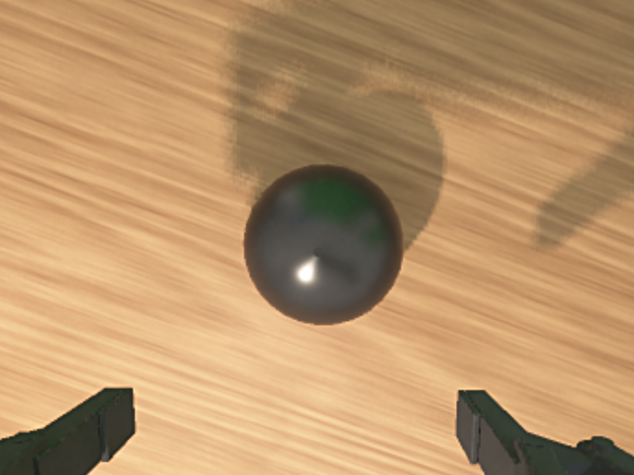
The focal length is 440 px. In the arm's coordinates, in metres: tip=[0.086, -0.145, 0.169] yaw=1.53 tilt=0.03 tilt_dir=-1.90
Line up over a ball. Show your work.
Ball: at (324, 244)
Spot straight below the gripper: (316, 338)
Error right in the picture ≈ 0.007 m
Error up in the picture ≈ 0.049 m
Picture right, in the arm's axes = (cos(yaw), sin(yaw)) = (cos(1.53), sin(1.53)) = (0.041, 0.999)
Picture up, in the arm's axes = (-sin(yaw), cos(yaw)) = (-0.999, 0.041)
Move = error right × picture right + error up × picture up = 0.007 × (0.041, 0.999) + 0.049 × (-0.999, 0.041) = (-0.049, 0.009) m
Target = tip + move = (0.086, -0.145) + (-0.049, 0.009) = (0.037, -0.136) m
Length of the move = √((-0.049)² + 0.009²) = 0.050 m
Lined up to begin with (within 0.02 m)? 0.050 ≥ 0.02, so no
